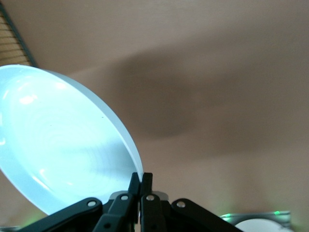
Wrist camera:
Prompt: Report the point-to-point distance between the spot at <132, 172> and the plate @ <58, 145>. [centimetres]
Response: 8.0 cm

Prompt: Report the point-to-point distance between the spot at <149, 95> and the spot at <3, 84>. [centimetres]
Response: 28.3 cm

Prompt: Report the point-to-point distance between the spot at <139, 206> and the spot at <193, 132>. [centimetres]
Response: 32.7 cm

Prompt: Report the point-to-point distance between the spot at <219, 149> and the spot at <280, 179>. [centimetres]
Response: 17.7 cm

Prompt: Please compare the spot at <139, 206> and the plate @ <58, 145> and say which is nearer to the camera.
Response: the spot at <139, 206>

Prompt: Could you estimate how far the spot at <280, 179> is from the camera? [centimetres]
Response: 46.1 cm

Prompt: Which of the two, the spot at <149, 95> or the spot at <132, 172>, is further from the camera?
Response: the spot at <149, 95>

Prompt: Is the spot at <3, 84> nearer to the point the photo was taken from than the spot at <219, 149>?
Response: yes

